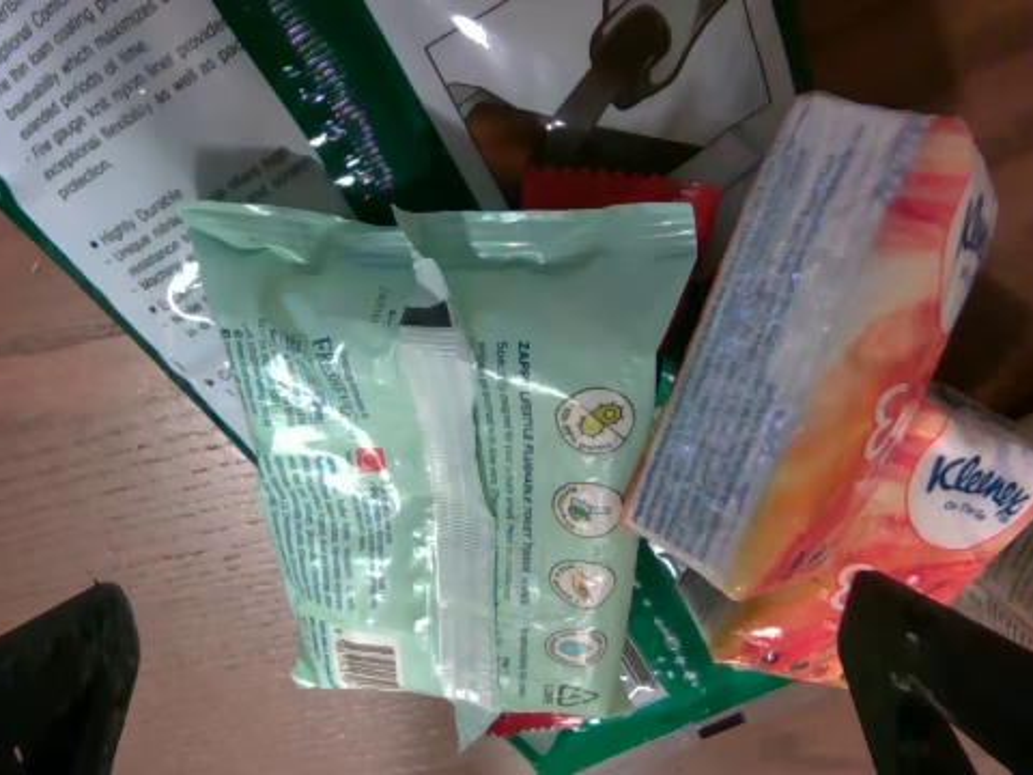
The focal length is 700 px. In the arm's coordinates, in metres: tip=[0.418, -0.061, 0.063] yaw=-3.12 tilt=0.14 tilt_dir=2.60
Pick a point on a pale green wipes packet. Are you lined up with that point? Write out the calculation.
Pale green wipes packet: pixel (463, 451)
Where the gripper would land: (452, 485)
Error right in the image: about 0.002 m
Error up in the image: about 0.008 m
Image right, in the arm's axes = (cos(yaw), sin(yaw)) = (cos(-3.12), sin(-3.12)) = (-1.000, -0.022)
Image up, in the arm's axes = (-sin(yaw), cos(yaw)) = (0.022, -1.000)
Move = error right * image right + error up * image up = 0.002 * (-1.000, -0.022) + 0.008 * (0.022, -1.000) = (-0.002, -0.008) m
Goal = tip + move = (0.418, -0.061) + (-0.002, -0.008) = (0.416, -0.069) m
Distance to move = sqrt((-0.002)^2 + (-0.008)^2) = 0.008 m
Lined up (within 0.02 m)? 0.008 < 0.02, so yes
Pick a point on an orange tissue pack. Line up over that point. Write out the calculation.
Orange tissue pack: pixel (825, 410)
Where the gripper would land: (452, 485)
Error right in the image: about 0.053 m
Error up in the image: about 0.024 m
Image right, in the arm's axes = (cos(yaw), sin(yaw)) = (cos(-3.12), sin(-3.12)) = (-1.000, -0.022)
Image up, in the arm's axes = (-sin(yaw), cos(yaw)) = (0.022, -1.000)
Move = error right * image right + error up * image up = 0.053 * (-1.000, -0.022) + 0.024 * (0.022, -1.000) = (-0.052, -0.025) m
Goal = tip + move = (0.418, -0.061) + (-0.052, -0.025) = (0.366, -0.086) m
Distance to move = sqrt((-0.052)^2 + (-0.025)^2) = 0.058 m
Lined up already (within 0.02 m)? 0.058 >= 0.02, so no
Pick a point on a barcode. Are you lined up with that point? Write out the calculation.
Barcode: pixel (366, 659)
Where the gripper would land: (452, 485)
Error right in the image: about -0.019 m
Error up in the image: about -0.055 m
Image right, in the arm's axes = (cos(yaw), sin(yaw)) = (cos(-3.12), sin(-3.12)) = (-1.000, -0.022)
Image up, in the arm's axes = (-sin(yaw), cos(yaw)) = (0.022, -1.000)
Move = error right * image right + error up * image up = -0.019 * (-1.000, -0.022) + (-0.055) * (0.022, -1.000) = (0.018, 0.055) m
Goal = tip + move = (0.418, -0.061) + (0.018, 0.055) = (0.436, -0.006) m
Distance to move = sqrt(0.018^2 + 0.055^2) = 0.058 m
Lined up (within 0.02 m)? 0.058 >= 0.02, so no
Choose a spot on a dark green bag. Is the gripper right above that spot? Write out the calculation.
Dark green bag: pixel (224, 130)
Where the gripper would land: (452, 485)
Error right in the image: about -0.035 m
Error up in the image: about 0.057 m
Image right, in the arm's axes = (cos(yaw), sin(yaw)) = (cos(-3.12), sin(-3.12)) = (-1.000, -0.022)
Image up, in the arm's axes = (-sin(yaw), cos(yaw)) = (0.022, -1.000)
Move = error right * image right + error up * image up = -0.035 * (-1.000, -0.022) + 0.057 * (0.022, -1.000) = (0.036, -0.056) m
Goal = tip + move = (0.418, -0.061) + (0.036, -0.056) = (0.454, -0.117) m
Distance to move = sqrt(0.036^2 + (-0.056)^2) = 0.067 m
Lined up (within 0.02 m)? 0.067 >= 0.02, so no
